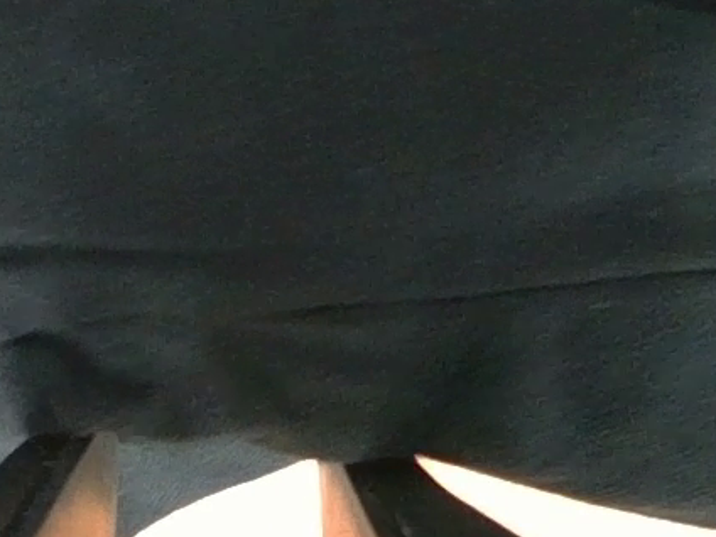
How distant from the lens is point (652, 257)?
0.110 m

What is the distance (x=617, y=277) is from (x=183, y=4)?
0.051 m

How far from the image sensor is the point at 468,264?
0.108 m

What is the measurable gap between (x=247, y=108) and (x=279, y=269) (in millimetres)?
17

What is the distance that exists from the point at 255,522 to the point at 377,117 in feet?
0.354

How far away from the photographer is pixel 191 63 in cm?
9.3

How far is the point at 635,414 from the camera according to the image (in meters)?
0.117

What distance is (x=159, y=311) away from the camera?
108 mm

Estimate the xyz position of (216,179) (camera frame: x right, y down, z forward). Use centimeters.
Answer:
(-1.3, -0.8, 9.9)

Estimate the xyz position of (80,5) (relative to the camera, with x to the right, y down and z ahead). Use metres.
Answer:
(-0.023, -0.022, 0.090)

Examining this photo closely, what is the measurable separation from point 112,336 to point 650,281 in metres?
0.055

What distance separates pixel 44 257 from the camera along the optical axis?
0.103 metres

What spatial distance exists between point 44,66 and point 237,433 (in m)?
0.048

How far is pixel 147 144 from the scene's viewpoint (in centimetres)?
9.6

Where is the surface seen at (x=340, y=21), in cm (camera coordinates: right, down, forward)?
(-0.2, -2.1, 9.3)

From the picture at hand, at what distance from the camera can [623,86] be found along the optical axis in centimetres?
9.8

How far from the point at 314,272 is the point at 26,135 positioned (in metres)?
0.030

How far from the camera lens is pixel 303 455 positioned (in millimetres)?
123
